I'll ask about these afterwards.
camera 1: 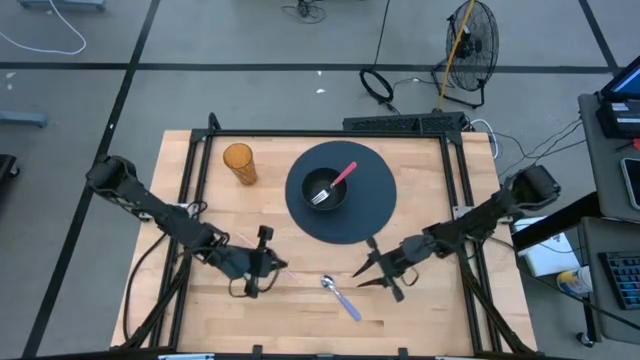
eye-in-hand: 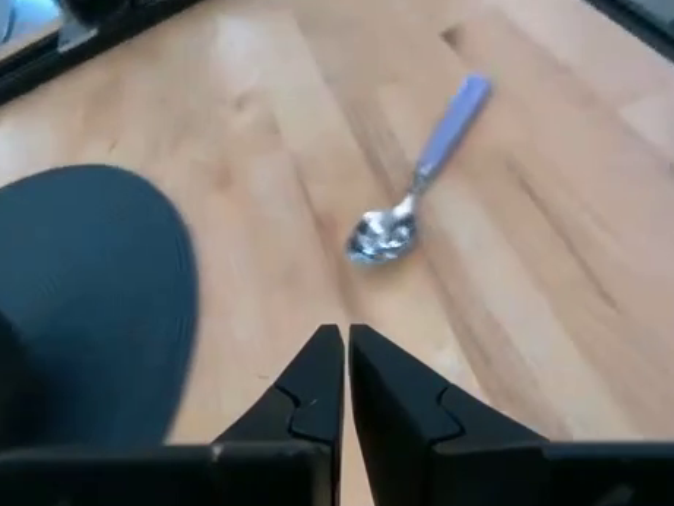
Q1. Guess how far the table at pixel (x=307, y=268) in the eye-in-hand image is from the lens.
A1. 28.1cm

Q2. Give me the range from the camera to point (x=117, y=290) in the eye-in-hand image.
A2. 31.1cm

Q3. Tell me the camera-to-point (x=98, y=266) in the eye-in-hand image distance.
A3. 32.7cm

